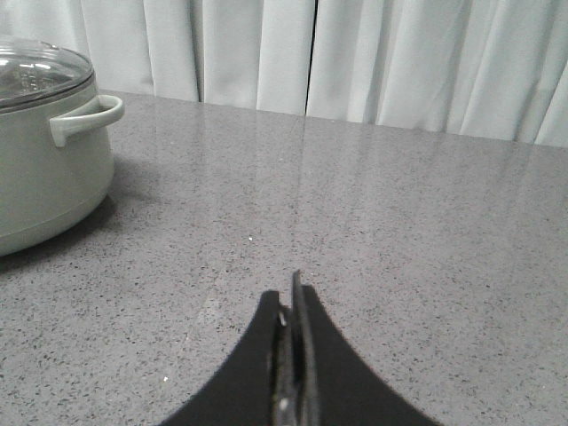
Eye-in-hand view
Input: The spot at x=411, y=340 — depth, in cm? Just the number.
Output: 33.4
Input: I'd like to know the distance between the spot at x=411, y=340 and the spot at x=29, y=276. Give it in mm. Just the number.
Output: 312
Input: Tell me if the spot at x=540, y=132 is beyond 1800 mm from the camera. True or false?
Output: False.
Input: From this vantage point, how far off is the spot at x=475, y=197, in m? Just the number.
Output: 0.552
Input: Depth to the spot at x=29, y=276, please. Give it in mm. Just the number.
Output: 367
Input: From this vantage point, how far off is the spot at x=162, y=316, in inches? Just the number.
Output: 13.3
